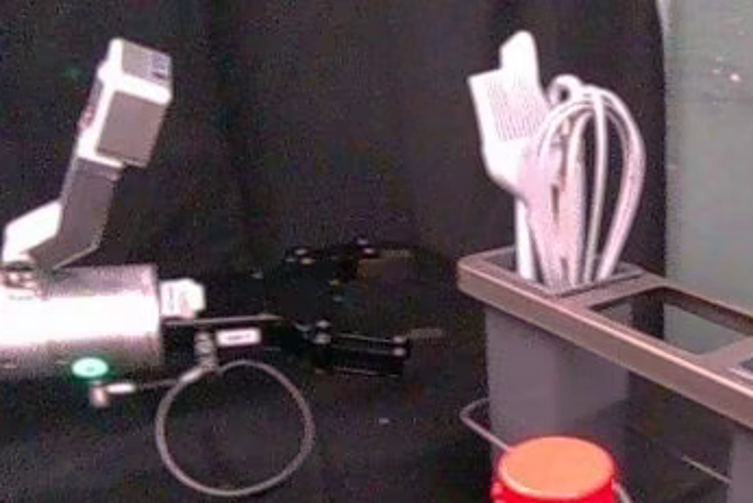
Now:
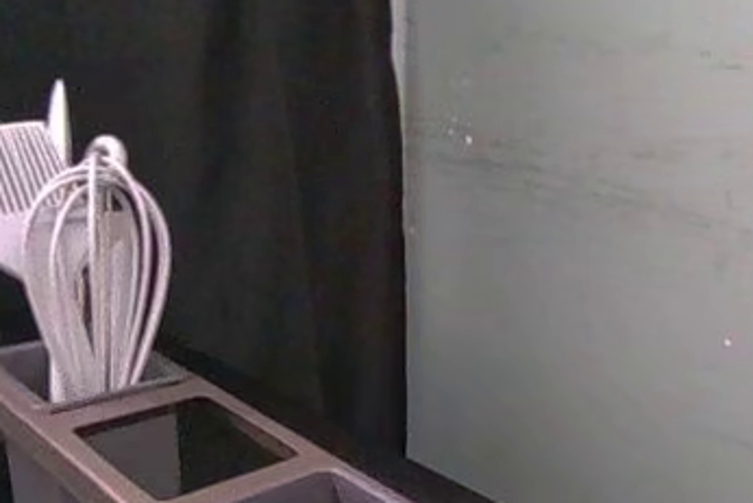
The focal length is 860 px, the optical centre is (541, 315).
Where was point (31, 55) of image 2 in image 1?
[357, 19]
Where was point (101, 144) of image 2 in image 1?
[561, 82]
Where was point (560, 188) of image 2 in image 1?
out of view
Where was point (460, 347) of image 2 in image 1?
[720, 277]
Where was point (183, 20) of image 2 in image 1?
out of view
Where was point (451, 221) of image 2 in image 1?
[714, 156]
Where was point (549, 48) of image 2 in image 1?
out of view
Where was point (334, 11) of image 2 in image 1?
out of view
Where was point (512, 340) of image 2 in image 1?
out of view
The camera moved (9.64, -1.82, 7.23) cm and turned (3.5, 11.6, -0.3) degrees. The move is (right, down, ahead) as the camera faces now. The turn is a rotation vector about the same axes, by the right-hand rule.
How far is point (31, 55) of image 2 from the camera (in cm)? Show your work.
Same point in image 1: (357, 19)
Lens distortion: small
Without the rotation = (357, 19) rotated by (-3.5, -11.6, 0.3) degrees = (171, 58)
Parallax in x = 171 - 31 = 140 px
Pixels from centre = 171 - 541 = -370 px
Depth = (focal length * move right - pixels from centre * move ahead) / parallax = (860 * 9.64 - (-370) * 7.23) / 140 = (8290.4 - (-2675.1)) / 140 = 10965.5 / 140 = 78.3 cm
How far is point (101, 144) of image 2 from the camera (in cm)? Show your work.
Same point in image 1: (561, 82)
Lens distortion: small
Without the rotation = (561, 82) rotated by (-3.5, -11.6, 0.3) degrees = (387, 134)
Parallax in x = 387 - 101 = 286 px
Pixels from centre = 387 - 541 = -154 px
Depth = (focal length * move right - pixels from centre * move ahead) / parallax = (860 * 9.64 - (-154) * 7.23) / 286 = (8290.4 - (-1113.42)) / 286 = 9403.82 / 286 = 32.9 cm
